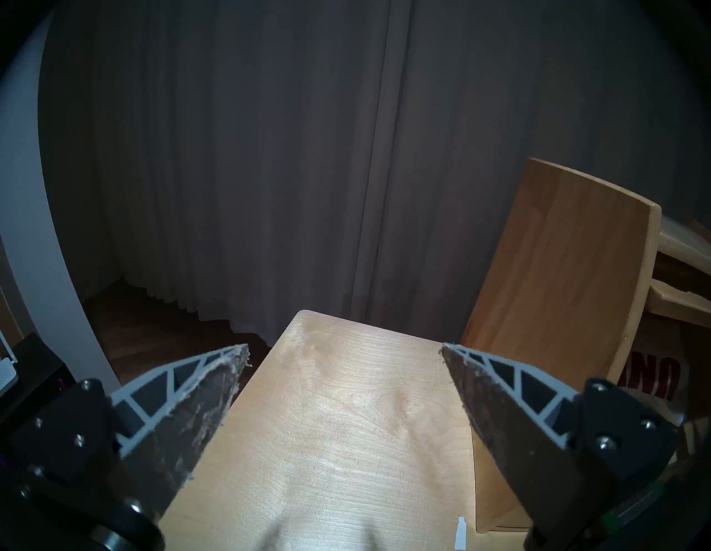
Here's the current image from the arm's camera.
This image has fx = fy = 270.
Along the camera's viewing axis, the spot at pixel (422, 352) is 54.0 cm out.
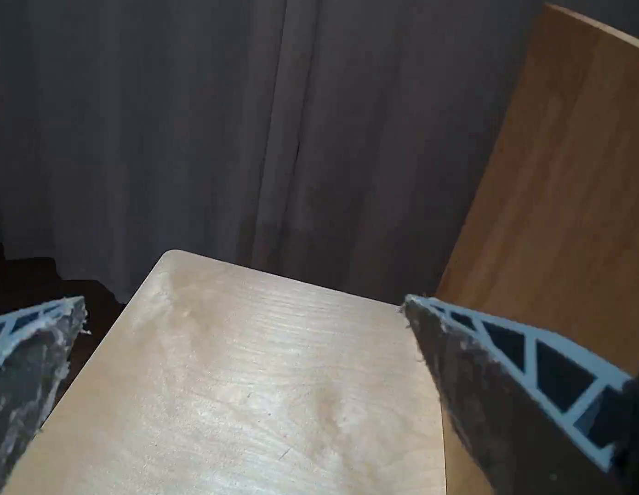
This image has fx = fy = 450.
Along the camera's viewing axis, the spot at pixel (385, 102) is 101.6 cm out.
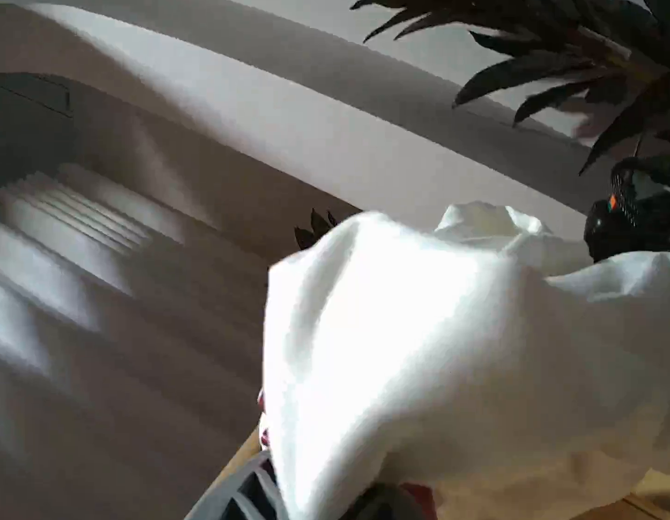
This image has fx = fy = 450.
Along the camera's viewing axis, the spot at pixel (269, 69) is 103.4 cm out.
